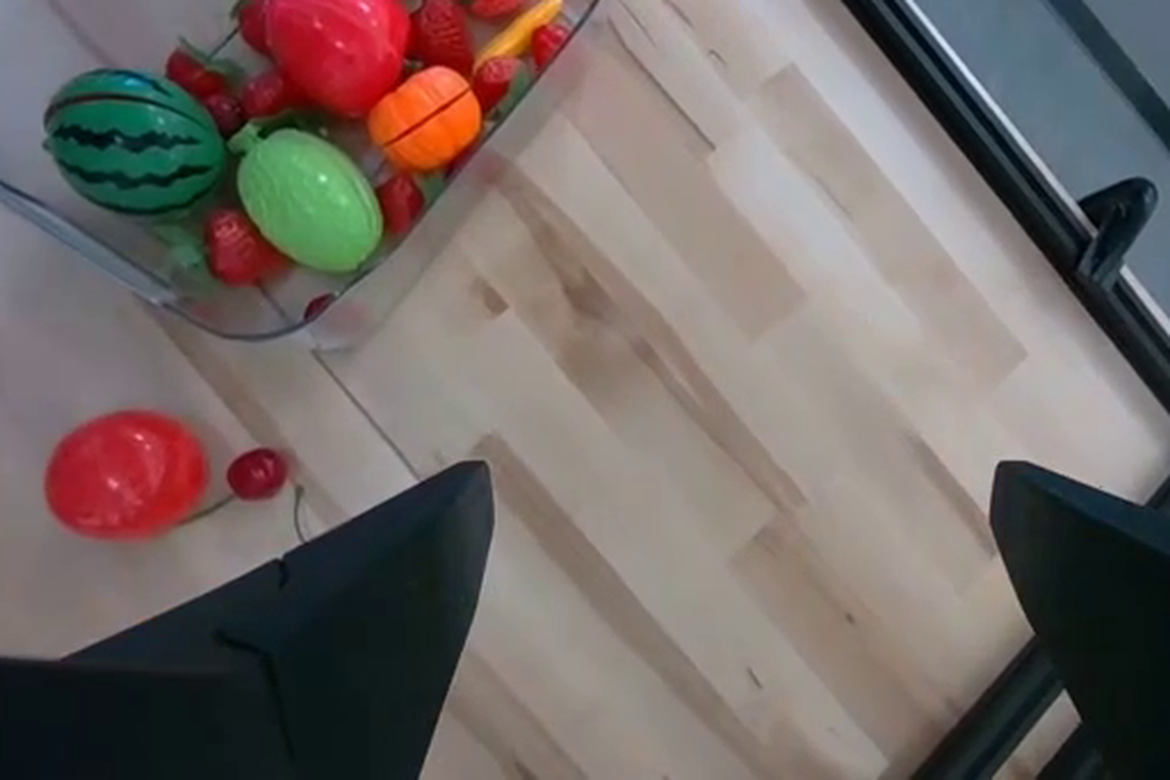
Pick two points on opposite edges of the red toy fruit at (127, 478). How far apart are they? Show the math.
Actual span ≈ 5.1 cm
Edges: (127, 411), (127, 537)
Span in pixels = 537 - 411 = 126 px
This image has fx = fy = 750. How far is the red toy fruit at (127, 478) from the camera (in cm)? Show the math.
Depth = focal length × actual span / span in pixels = 750 × 5.1 / 126 = 30.4 cm
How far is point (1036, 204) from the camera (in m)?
0.44
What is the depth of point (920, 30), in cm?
44.4
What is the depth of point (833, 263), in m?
0.42
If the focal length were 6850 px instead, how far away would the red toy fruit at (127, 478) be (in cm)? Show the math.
Depth = focal length × actual span / span in pixels = 6850 × 5.1 / 126 = 277.3 cm
